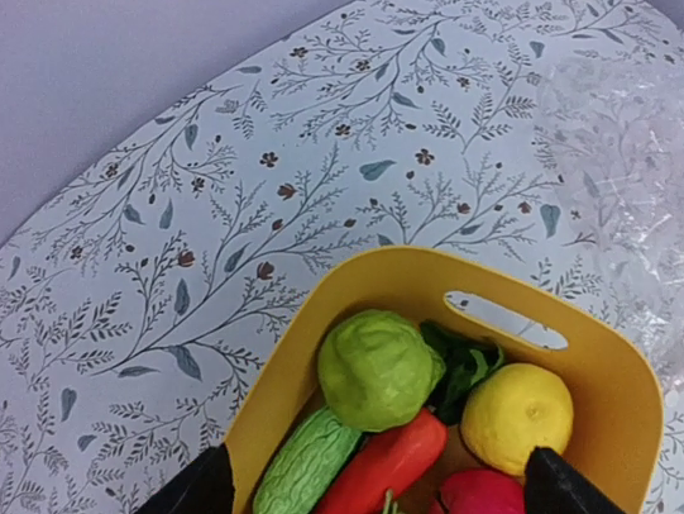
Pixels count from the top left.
1. To push the yellow tub @ (612, 384) off the nearer of the photo's left and right edges, which side of it do I poke, left or right?
left
2. Pushing the yellow round fruit @ (520, 410) from its left side in the image, would it travel toward the edge or the middle of the photo?
the edge
